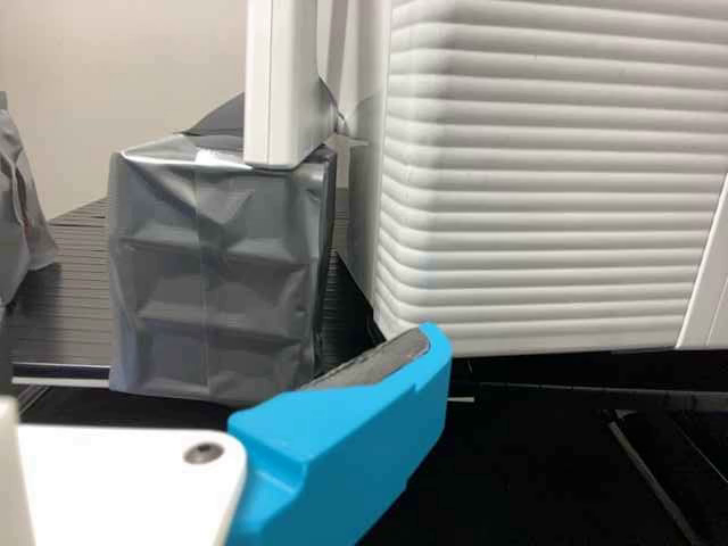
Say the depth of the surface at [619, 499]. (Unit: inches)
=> 13.4 in.
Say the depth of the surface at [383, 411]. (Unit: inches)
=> 3.1 in.
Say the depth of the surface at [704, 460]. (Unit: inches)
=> 14.6 in.
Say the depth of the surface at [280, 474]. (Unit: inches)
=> 2.6 in.
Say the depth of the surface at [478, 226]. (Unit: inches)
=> 7.3 in.
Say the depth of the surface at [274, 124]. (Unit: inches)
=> 7.2 in.
